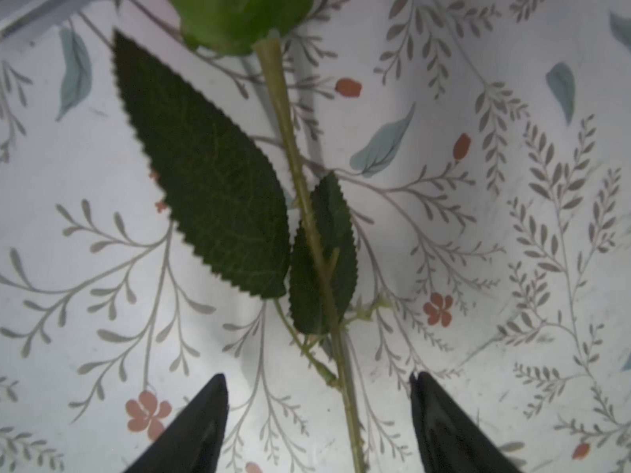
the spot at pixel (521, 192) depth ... 11.0 cm
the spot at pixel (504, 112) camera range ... 10.6 cm
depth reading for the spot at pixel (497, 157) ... 10.8 cm
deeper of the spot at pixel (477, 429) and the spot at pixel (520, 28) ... the spot at pixel (520, 28)
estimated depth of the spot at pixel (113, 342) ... 10.3 cm
